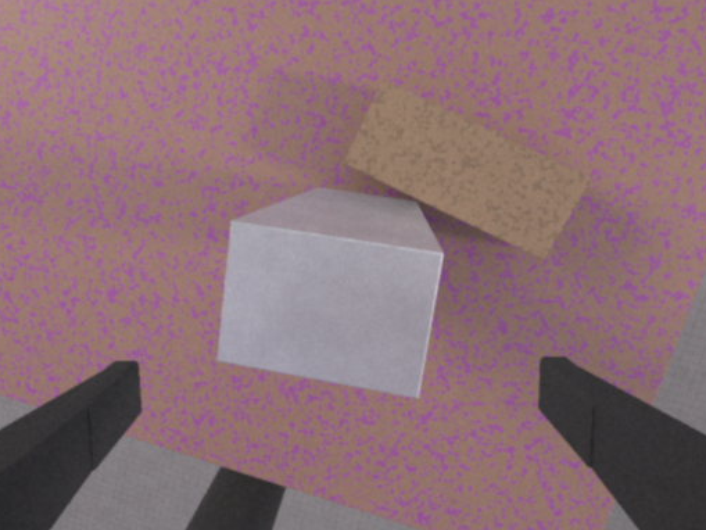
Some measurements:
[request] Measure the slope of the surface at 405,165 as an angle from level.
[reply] about 0 degrees
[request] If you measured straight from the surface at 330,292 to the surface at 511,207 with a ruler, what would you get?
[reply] about 7.8 in
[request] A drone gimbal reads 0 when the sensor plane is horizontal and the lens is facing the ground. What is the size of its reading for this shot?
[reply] about 13 degrees
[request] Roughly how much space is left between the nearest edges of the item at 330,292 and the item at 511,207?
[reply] about 0.2 in
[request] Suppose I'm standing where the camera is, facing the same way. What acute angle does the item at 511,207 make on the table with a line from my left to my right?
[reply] about 26 degrees
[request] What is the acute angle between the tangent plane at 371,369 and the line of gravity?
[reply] about 90 degrees
